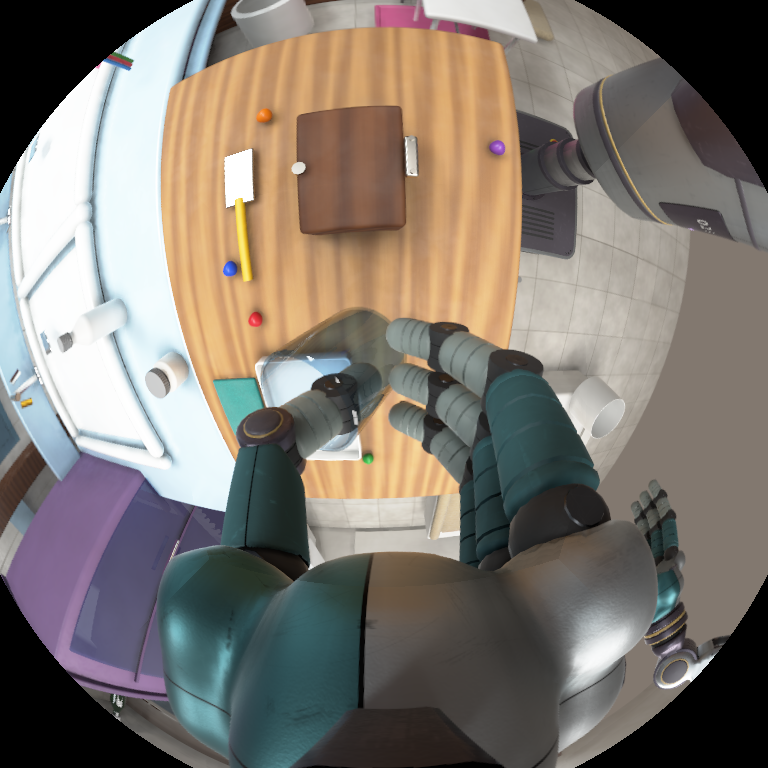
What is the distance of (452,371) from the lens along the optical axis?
141 millimetres

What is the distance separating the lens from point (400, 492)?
0.599 meters

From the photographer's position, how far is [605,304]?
1.160m

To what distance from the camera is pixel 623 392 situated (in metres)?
1.517

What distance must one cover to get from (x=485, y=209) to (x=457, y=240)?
67 millimetres

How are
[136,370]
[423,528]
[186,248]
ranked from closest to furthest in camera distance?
[186,248] → [136,370] → [423,528]

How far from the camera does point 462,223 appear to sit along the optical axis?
306 mm

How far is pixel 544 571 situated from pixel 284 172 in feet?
1.435

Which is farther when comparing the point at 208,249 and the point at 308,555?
the point at 208,249

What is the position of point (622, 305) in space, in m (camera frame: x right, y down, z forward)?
(1.602, -0.527, 1.151)

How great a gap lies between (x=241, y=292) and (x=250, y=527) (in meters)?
0.380

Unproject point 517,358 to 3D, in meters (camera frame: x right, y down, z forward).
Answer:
(0.064, -0.012, 0.113)

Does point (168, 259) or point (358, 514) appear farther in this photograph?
point (358, 514)

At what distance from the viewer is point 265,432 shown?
4.74 inches

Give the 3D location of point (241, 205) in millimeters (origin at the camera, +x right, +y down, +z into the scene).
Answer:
(-203, -254, 267)

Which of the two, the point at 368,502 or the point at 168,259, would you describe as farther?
the point at 368,502

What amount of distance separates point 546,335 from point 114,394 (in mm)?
1930

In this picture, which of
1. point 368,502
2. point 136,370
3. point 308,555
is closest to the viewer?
point 308,555

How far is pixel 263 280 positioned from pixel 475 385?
0.352m

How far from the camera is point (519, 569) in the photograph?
0.039m

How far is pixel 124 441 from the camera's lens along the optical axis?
547mm

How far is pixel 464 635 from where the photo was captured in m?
0.022

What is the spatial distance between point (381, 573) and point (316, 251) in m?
0.376
